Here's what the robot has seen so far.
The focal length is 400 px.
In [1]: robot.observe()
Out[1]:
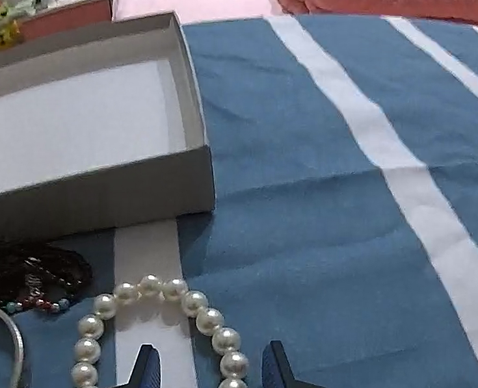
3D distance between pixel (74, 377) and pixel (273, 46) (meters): 0.28
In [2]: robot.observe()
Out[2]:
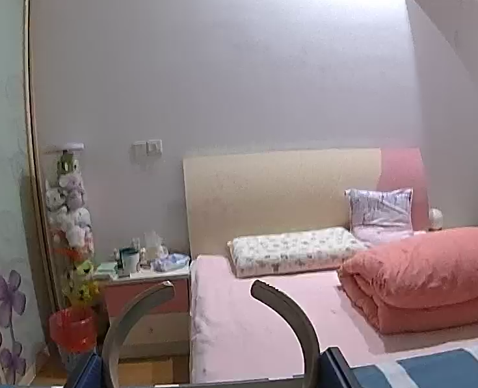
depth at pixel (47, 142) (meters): 2.18
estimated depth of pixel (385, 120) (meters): 2.37
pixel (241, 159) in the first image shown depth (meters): 0.20
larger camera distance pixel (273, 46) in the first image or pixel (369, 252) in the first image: pixel (273, 46) in the first image
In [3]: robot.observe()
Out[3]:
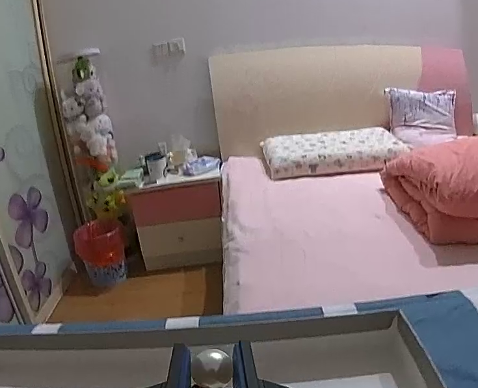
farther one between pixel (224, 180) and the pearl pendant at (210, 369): pixel (224, 180)
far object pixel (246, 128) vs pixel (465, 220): pixel (246, 128)
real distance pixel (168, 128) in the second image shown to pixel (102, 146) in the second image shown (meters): 0.39
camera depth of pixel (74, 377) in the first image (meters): 0.12
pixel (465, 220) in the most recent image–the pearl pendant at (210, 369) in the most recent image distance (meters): 1.08
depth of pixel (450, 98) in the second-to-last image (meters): 2.41
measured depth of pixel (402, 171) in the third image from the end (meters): 0.19
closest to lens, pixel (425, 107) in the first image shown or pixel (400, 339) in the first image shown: pixel (400, 339) in the first image shown
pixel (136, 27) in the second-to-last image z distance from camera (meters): 2.20
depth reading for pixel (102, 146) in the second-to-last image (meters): 2.22
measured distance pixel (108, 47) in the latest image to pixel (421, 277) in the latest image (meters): 1.88
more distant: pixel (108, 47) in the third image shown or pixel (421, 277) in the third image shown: pixel (108, 47) in the third image shown
